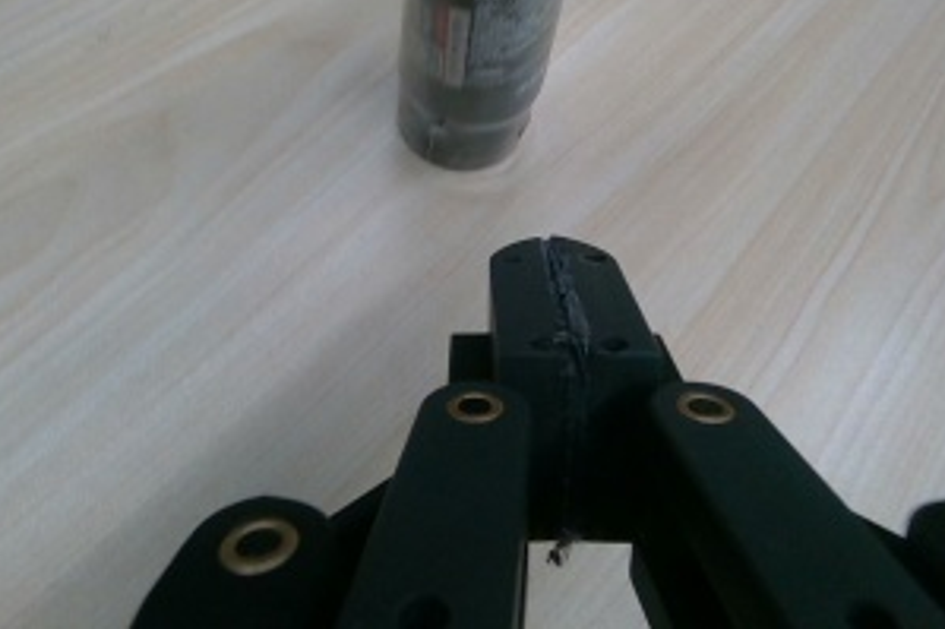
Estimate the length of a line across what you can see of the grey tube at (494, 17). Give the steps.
Actual span ≈ 3.6 cm
Opposite edges: (402, 9), (556, 24)
Span in pixels = √((556 - 402)² + (24 - 9)²) = 155 px
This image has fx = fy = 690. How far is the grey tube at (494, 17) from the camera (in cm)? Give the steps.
Distance from the camera = focal length × actual span / span in pixels = 690 × 3.6 / 155 = 16.0 cm
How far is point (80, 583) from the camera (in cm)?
14.0
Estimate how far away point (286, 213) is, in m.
0.18
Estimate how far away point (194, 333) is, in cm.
16.6
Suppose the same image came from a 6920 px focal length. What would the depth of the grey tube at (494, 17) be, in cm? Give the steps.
Distance from the camera = focal length × actual span / span in pixels = 6920 × 3.6 / 155 = 160.7 cm
